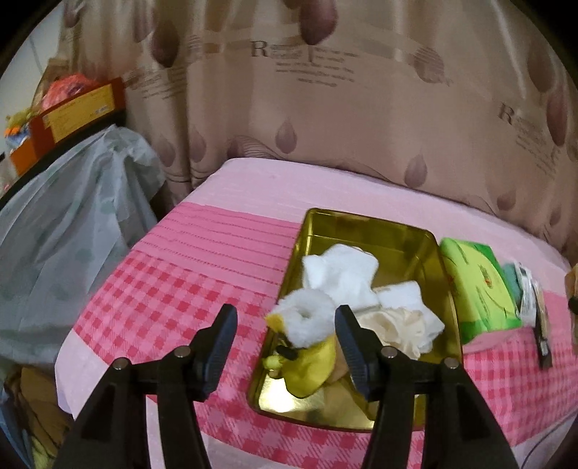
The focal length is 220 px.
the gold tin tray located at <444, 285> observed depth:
0.196 meters
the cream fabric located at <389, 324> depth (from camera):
0.151 meters
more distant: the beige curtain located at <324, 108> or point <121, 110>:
point <121, 110>
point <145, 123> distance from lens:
0.525 meters
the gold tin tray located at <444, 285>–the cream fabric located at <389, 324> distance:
0.106 meters
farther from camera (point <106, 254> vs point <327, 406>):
point <106, 254>
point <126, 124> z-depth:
0.539 meters
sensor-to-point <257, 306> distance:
0.232 meters
